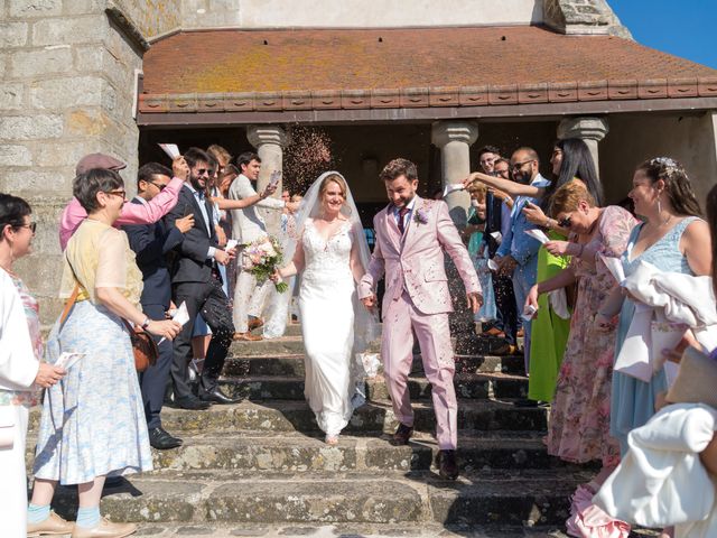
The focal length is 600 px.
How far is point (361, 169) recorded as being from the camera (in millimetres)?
12828

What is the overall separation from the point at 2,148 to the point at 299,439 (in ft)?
18.7

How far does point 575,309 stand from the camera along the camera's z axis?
148 inches

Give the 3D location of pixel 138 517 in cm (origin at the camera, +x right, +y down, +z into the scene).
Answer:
(-134, 151, 366)

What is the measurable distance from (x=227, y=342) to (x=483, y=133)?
8736 mm

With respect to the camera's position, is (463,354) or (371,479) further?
(463,354)

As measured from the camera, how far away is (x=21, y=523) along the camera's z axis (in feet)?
7.67

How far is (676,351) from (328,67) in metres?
8.83

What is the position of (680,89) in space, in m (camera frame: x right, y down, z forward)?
(4.59, -2.56, 8.55)

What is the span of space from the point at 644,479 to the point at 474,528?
2113 millimetres

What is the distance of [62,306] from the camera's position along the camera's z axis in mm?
6723

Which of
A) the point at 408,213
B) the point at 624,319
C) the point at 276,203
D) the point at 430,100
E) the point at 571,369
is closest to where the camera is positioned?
the point at 624,319

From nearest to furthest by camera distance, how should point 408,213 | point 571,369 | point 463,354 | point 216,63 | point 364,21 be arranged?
1. point 571,369
2. point 408,213
3. point 463,354
4. point 216,63
5. point 364,21

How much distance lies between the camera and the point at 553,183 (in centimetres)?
451

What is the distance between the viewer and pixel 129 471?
3359 mm

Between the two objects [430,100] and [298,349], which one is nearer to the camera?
[298,349]

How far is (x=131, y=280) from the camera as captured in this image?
3.54 m

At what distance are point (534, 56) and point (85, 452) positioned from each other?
9689mm

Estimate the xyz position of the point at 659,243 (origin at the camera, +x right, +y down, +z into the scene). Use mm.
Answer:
(1415, -119, 2824)

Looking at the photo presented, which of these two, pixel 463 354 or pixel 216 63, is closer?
pixel 463 354

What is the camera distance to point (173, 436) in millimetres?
4488

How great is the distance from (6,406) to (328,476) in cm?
228

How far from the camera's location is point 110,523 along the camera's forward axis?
11.1 ft
